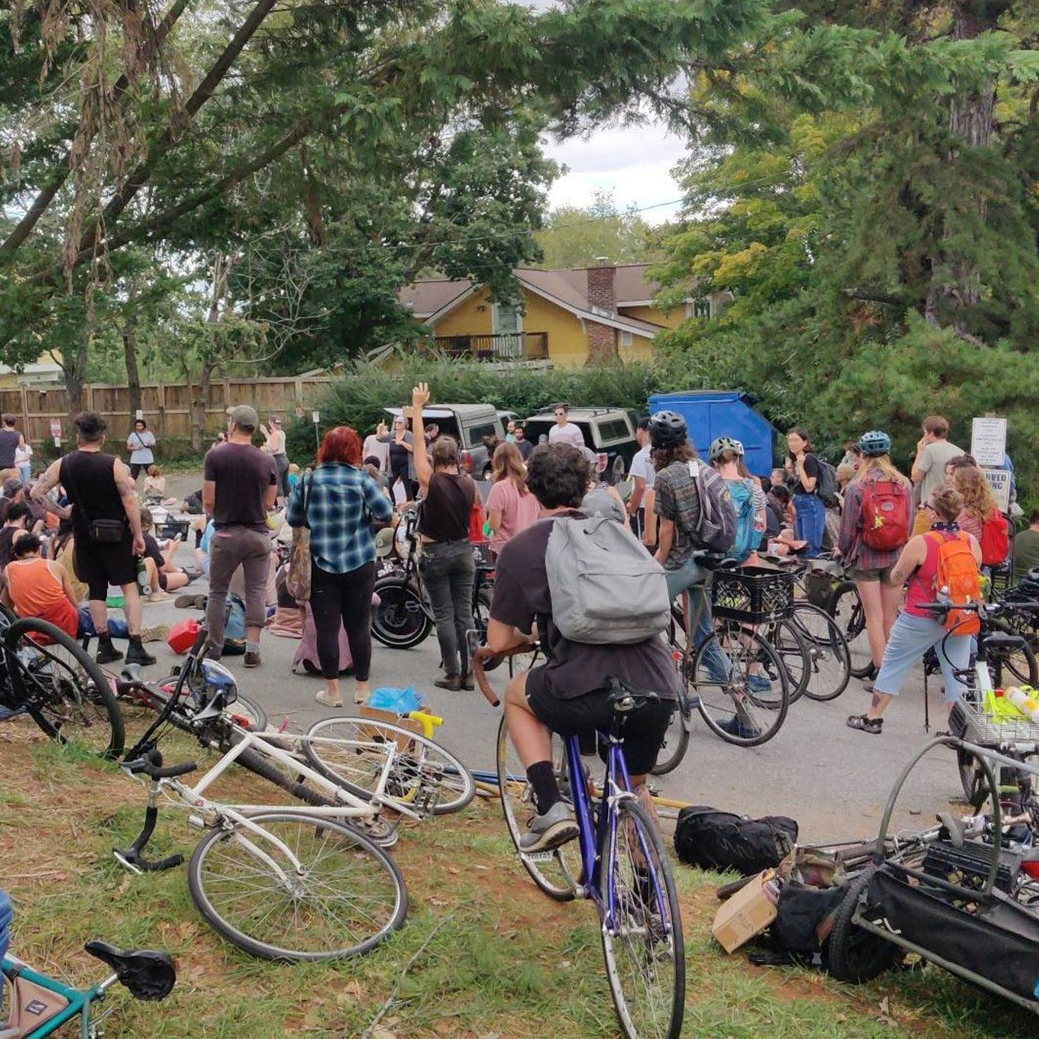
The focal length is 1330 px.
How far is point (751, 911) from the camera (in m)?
5.105
